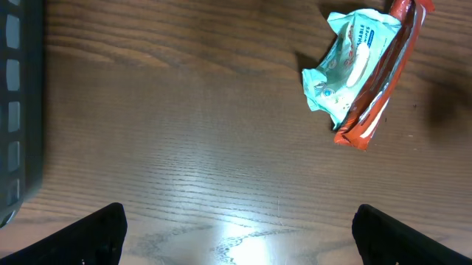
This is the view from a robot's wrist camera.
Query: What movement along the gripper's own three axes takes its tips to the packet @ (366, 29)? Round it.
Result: Right 12 cm, then up 6 cm, then forward 18 cm.
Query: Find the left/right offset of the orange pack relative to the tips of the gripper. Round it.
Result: Right 13 cm.
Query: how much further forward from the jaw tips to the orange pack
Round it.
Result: 16 cm.
